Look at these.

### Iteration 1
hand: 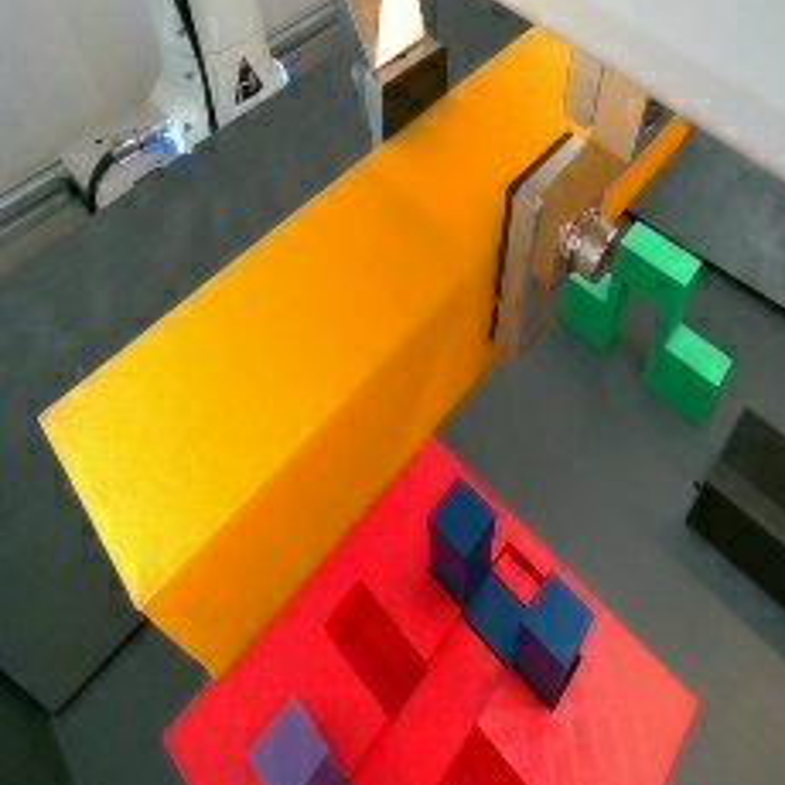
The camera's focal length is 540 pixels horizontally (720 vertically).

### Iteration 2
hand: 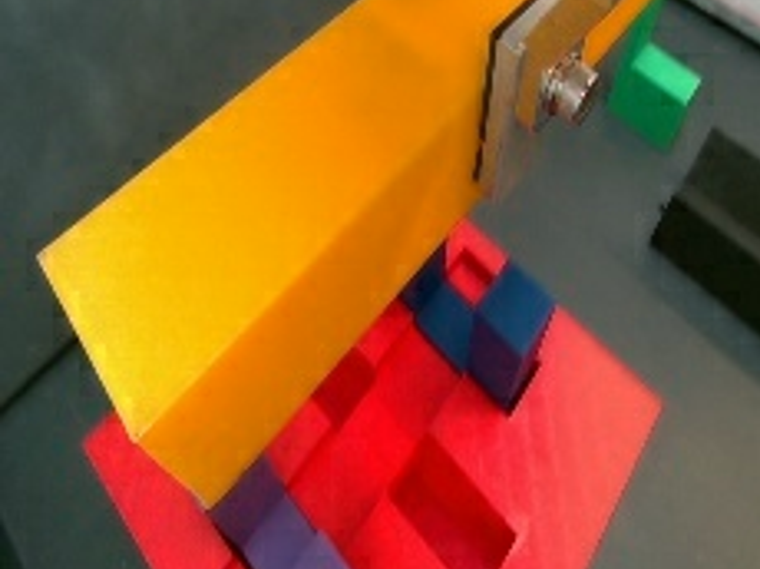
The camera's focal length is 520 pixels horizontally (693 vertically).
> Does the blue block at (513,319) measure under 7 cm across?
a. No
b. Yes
b
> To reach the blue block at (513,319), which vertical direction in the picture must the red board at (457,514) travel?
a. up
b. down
a
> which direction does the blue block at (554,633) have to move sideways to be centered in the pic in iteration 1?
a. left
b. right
a
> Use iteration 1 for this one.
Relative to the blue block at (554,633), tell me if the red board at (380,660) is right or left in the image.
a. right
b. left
b
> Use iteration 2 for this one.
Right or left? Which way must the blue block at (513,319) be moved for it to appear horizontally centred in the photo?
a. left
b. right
a
